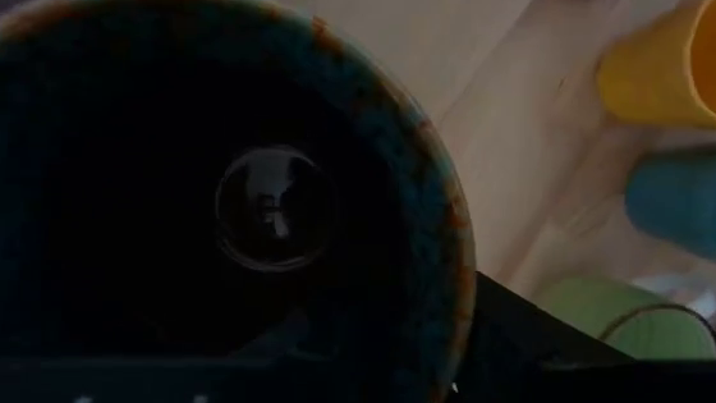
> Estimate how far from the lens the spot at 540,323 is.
Estimated at 2.7 inches.
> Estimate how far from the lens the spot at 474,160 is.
Estimated at 12.9 inches.
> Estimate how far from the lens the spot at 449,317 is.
Estimated at 3.1 inches.
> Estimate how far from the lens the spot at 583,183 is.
Estimated at 13.2 inches.
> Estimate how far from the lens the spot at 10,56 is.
Estimated at 3.0 inches.
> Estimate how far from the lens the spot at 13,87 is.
Estimated at 3.2 inches.
